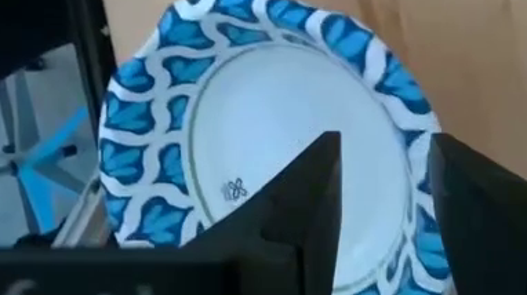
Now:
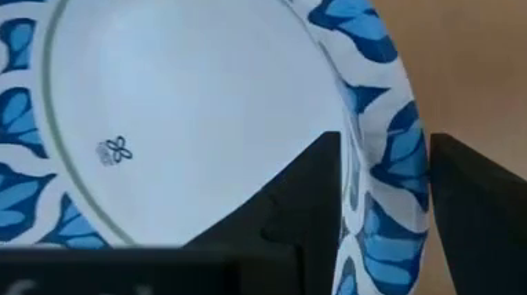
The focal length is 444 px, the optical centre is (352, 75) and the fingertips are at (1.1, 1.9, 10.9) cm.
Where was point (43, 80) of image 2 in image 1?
[189, 137]
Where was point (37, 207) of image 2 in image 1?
[182, 230]
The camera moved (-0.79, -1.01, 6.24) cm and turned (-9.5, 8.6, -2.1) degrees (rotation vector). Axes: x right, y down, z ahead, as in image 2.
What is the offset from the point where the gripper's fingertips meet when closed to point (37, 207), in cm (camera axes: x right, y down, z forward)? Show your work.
In image 1: (182, 230)
Lens distortion: small
With the camera's turn undone = (182, 230) rotated by (9.5, -8.6, 2.1) degrees = (105, 152)
Shift in x = 105 − 37 = 68 px
Pixels from centre = 105 − 352 = -247 px
Depth = (focal length × move right − pixels from centre × move ahead) / shift = (444 × (-0.79) − (-247) × 6.24) / 68 = (-350.76 − (-1541.28)) / 68 = 1190.52 / 68 = 17.5 cm
Right of the camera ≈ -12.6 cm
Down from the camera ≈ 5.3 cm
Offset = (right, down, depth) − fingertips = (-12.6, 5.3, 17.5) − (1.1, 1.9, 10.9) = (-13.7, 3.4, 6.6) cm
Between the fingers? no
